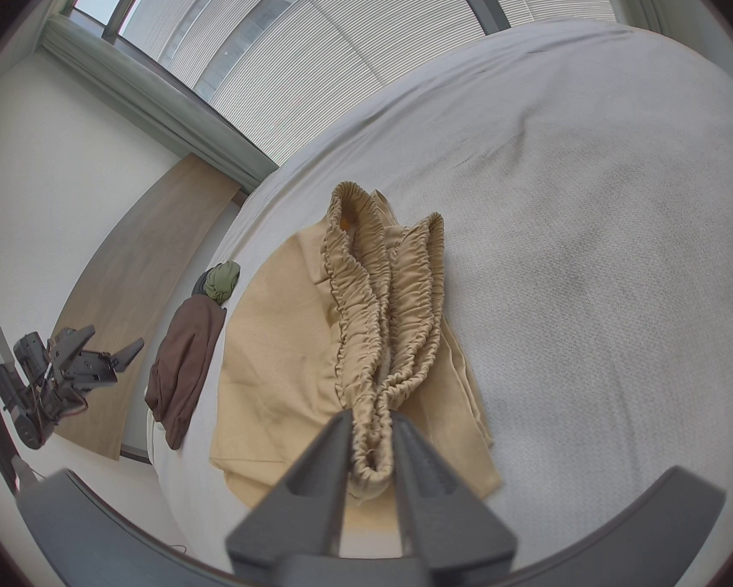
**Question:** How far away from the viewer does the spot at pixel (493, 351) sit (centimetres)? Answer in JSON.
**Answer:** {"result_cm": 9.8}

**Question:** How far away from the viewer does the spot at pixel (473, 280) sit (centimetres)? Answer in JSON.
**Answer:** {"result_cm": 12.2}

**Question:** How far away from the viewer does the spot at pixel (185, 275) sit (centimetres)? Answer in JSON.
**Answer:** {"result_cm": 85.0}

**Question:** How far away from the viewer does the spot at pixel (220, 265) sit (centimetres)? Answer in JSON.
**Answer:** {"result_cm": 48.2}

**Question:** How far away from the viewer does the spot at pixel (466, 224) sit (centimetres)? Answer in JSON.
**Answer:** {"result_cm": 14.4}

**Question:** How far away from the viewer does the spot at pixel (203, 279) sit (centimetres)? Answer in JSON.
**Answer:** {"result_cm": 50.6}

